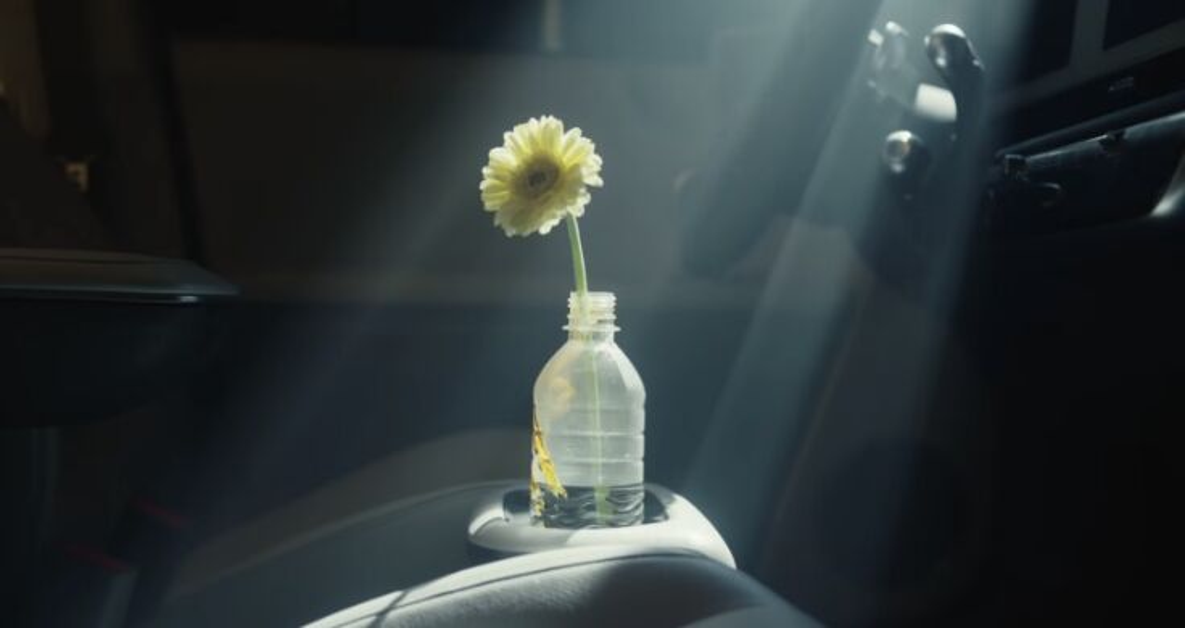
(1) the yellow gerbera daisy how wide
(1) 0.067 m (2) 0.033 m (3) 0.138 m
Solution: 1
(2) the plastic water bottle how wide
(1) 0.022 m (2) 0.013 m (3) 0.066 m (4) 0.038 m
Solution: 3
